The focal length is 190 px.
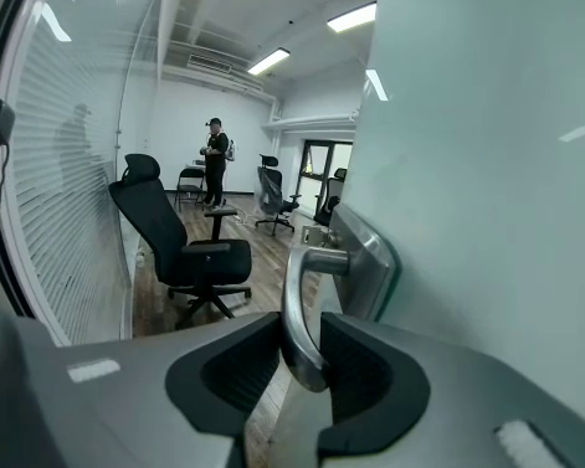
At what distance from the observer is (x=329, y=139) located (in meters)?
3.21

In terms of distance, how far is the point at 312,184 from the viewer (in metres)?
3.81

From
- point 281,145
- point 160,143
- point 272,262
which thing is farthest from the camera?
point 281,145

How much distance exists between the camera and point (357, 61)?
7.344 feet

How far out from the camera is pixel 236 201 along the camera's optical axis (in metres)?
3.71

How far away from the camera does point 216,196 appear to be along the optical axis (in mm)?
3191

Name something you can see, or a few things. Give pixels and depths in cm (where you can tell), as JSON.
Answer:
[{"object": "door handle", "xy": [301, 318]}, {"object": "person", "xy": [217, 162], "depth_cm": 292.2}]

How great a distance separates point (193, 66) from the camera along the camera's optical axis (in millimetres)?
2380

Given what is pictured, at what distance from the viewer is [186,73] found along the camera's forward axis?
2.42 meters

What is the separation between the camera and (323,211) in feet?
8.63

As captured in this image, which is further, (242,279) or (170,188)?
(170,188)

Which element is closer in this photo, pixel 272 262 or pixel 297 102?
pixel 272 262

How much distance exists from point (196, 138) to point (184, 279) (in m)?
3.37

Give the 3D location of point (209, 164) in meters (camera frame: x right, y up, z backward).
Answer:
(-1.431, 1.167, -2.927)

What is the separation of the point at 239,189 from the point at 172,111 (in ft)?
6.91

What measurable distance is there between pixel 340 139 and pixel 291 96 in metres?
1.67

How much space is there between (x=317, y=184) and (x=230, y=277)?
3.09 metres

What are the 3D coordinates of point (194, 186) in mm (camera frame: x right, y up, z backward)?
(-1761, 821, -3080)
